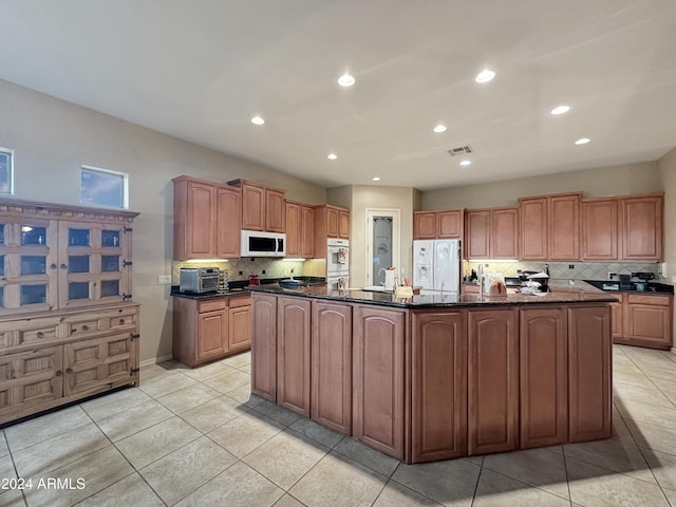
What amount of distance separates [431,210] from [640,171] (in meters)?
3.44

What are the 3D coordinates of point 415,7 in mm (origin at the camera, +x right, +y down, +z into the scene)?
(492, -1557, 1825)

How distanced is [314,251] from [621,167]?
5611mm

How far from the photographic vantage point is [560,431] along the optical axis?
2146 millimetres

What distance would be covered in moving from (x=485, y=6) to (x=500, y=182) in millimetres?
4822

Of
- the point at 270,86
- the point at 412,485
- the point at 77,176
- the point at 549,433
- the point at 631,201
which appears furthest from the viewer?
the point at 631,201

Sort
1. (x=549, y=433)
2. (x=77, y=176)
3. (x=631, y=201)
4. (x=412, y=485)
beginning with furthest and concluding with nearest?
(x=631, y=201) > (x=77, y=176) > (x=549, y=433) > (x=412, y=485)

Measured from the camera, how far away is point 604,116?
321cm

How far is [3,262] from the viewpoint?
2.43 m

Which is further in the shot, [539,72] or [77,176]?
[77,176]

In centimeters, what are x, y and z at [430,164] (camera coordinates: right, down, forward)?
(158, -153, 493)

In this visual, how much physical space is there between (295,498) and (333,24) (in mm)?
3018

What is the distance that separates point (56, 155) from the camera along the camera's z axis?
3023 millimetres

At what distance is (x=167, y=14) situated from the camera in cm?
191

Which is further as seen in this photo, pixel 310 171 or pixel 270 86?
pixel 310 171

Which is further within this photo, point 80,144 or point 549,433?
point 80,144

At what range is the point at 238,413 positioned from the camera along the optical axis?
2604 millimetres

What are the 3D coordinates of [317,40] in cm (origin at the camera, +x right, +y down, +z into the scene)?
(-15, -156, 211)

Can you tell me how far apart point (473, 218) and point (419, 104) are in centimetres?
366

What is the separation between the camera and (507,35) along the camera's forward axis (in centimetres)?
202

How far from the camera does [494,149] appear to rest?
421cm

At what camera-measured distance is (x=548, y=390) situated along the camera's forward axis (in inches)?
83.4

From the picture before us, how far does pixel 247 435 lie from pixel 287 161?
3949mm
